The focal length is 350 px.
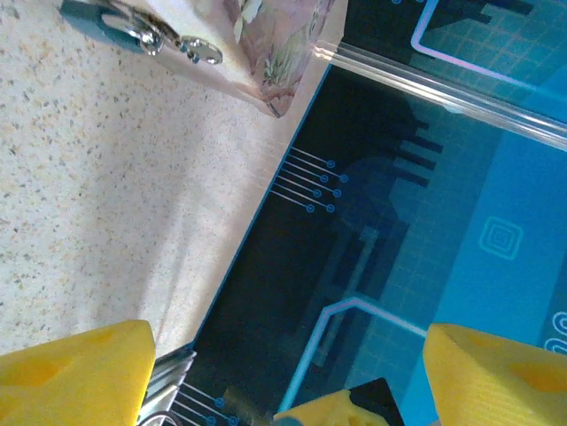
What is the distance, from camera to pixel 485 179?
73.5 cm

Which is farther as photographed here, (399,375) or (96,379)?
(399,375)

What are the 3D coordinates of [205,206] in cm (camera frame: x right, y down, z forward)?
(-9.3, -0.7, 41.1)

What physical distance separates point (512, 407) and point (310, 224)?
678 mm

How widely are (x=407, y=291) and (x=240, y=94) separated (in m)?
0.61

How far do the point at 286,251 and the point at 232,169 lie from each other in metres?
0.32

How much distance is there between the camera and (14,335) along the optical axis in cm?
20.5

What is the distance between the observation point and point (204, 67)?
0.533ft

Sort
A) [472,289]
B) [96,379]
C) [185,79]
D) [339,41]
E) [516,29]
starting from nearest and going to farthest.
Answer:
[96,379] < [185,79] < [516,29] < [472,289] < [339,41]

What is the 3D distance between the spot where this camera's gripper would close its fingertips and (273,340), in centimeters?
63.3

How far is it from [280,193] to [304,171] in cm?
7.1

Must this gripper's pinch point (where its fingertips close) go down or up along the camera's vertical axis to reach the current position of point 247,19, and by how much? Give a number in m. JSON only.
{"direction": "up", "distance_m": 0.108}

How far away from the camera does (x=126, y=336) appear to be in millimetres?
79

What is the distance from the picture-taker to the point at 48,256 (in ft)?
0.67

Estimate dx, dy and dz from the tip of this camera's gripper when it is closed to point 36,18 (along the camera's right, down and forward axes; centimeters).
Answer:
(-10.4, -11.5, 4.9)

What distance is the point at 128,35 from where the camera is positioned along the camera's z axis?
0.427 feet

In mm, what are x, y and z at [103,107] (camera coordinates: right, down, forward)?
(-103, -60, 196)

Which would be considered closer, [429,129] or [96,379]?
[96,379]

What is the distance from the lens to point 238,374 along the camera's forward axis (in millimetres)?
673

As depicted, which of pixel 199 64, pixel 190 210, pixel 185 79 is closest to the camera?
pixel 199 64

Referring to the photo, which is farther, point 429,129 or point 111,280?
point 429,129

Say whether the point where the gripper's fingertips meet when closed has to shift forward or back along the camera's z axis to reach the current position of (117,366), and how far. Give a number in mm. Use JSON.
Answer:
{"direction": "back", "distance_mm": 18}

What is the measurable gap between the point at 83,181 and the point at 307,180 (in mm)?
581

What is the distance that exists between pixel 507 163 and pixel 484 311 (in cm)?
32.0

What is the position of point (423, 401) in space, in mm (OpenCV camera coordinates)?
(267, 358, 649)

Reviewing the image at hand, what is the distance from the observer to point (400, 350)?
671mm

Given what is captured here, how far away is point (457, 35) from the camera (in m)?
0.64
